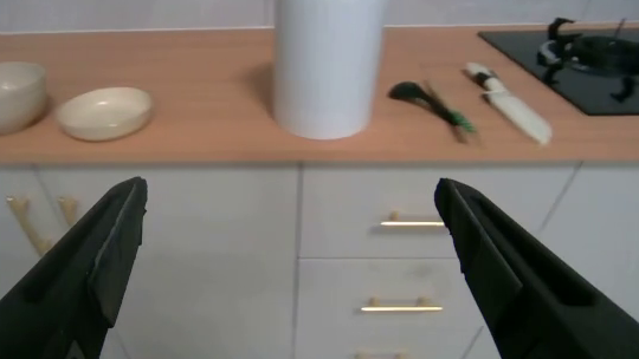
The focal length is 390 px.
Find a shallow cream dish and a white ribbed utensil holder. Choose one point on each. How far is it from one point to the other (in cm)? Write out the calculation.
Shallow cream dish: pixel (105, 112), depth ≈ 60.1 cm
White ribbed utensil holder: pixel (328, 57), depth ≈ 45.7 cm
Difference across the image ≈ 32.4 cm
Depth difference = 60.1 - 45.7 = 14.4 cm
Straight-line distance = √(difference across the image² + depth difference²) = √(32.4² + 14.4²) = 35.5 cm
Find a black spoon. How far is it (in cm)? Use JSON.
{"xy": [417, 96], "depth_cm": 60.0}
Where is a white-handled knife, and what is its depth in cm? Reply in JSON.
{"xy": [508, 103], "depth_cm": 58.7}
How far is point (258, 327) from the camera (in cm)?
84.0
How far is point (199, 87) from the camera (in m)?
0.667
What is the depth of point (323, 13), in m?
0.426
